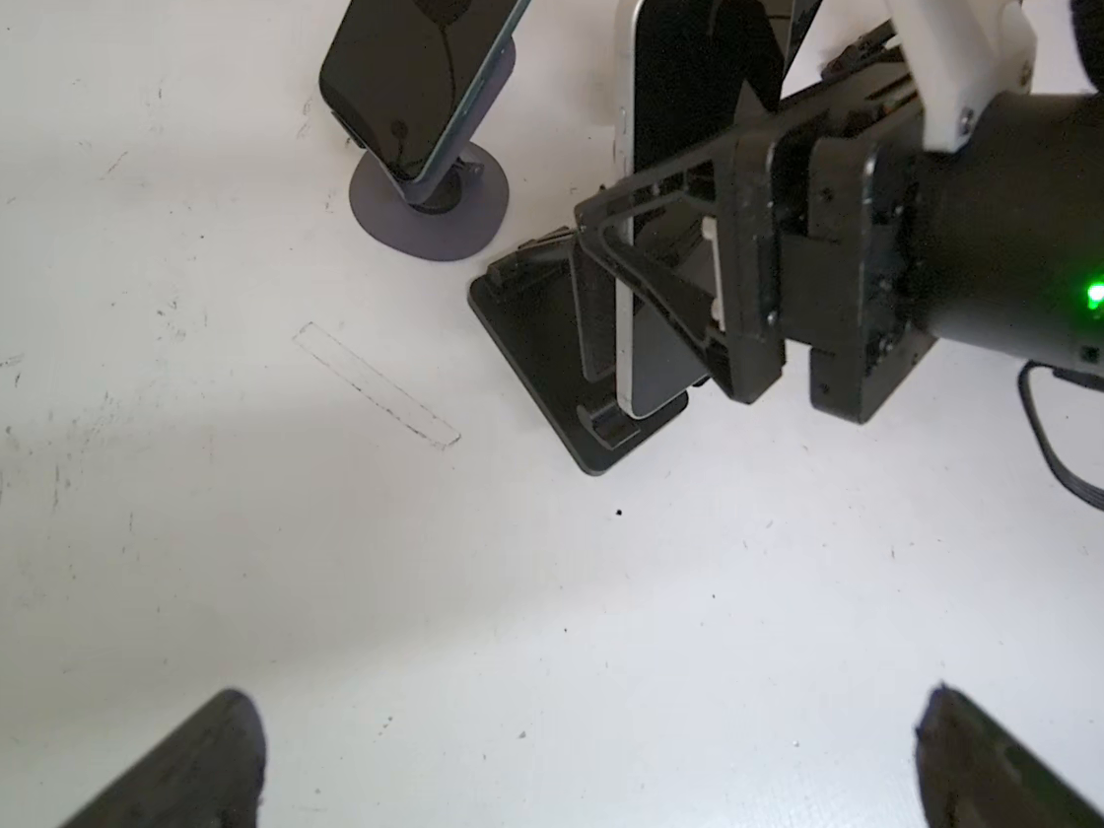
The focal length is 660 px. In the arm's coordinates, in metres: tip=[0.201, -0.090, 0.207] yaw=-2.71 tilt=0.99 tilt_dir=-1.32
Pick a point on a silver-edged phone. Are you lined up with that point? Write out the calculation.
Silver-edged phone: at (703, 68)
Where the gripper would land, going straight down: (453, 736)
Gap right in the picture ≈ 0.040 m
Gap up in the picture ≈ 0.161 m
Picture right, in the arm's axes = (cos(yaw), sin(yaw)) = (cos(-2.71), sin(-2.71)) = (-0.908, -0.418)
Picture up, in the arm's axes = (-sin(yaw), cos(yaw)) = (0.418, -0.908)
Move = gap right × picture right + gap up × picture up = 0.040 × (-0.908, -0.418) + 0.161 × (0.418, -0.908) = (0.031, -0.163) m
New position = tip + move = (0.201, -0.090) + (0.031, -0.163) = (0.232, -0.253) m
Distance to move = √(0.031² + (-0.163)²) = 0.166 m
Lined up (within 0.02 m)? 0.166 ≥ 0.02, so no
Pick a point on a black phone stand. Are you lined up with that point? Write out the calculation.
Black phone stand: at (534, 334)
Where the gripper would land, going straight down: (453, 736)
Gap right in the picture ≈ 0.025 m
Gap up in the picture ≈ 0.170 m
Picture right, in the arm's axes = (cos(yaw), sin(yaw)) = (cos(-2.71), sin(-2.71)) = (-0.908, -0.418)
Picture up, in the arm's axes = (-sin(yaw), cos(yaw)) = (0.418, -0.908)
Move = gap right × picture right + gap up × picture up = 0.025 × (-0.908, -0.418) + 0.170 × (0.418, -0.908) = (0.048, -0.165) m
New position = tip + move = (0.201, -0.090) + (0.048, -0.165) = (0.249, -0.255) m
Distance to move = √(0.048² + (-0.165)²) = 0.172 m
Lined up (within 0.02 m)? 0.172 ≥ 0.02, so no
